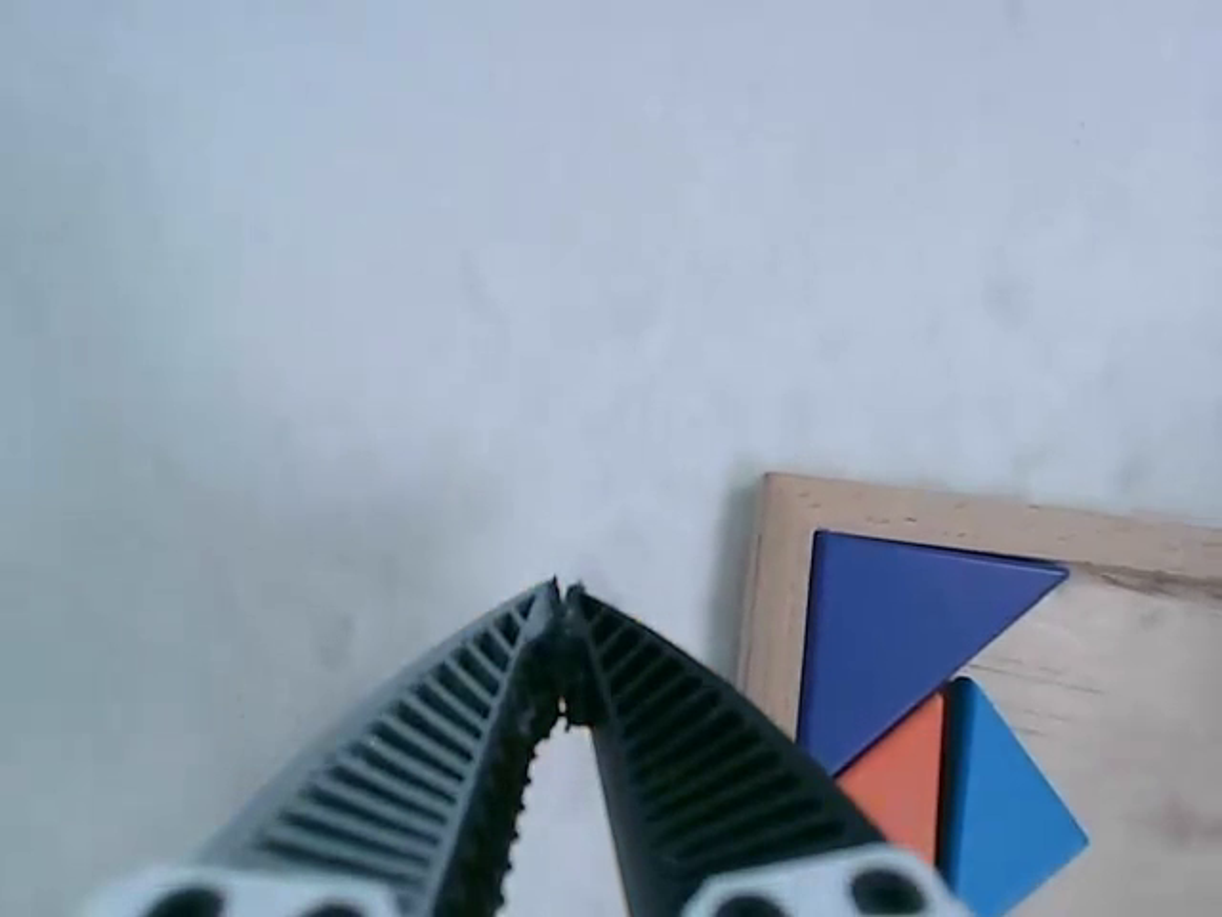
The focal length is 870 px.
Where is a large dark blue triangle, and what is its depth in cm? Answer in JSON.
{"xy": [902, 612], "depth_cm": 14.2}
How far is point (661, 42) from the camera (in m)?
0.16
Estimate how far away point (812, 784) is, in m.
0.09
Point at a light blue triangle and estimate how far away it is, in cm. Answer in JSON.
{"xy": [1012, 831], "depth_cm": 13.9}
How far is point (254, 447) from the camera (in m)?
0.15
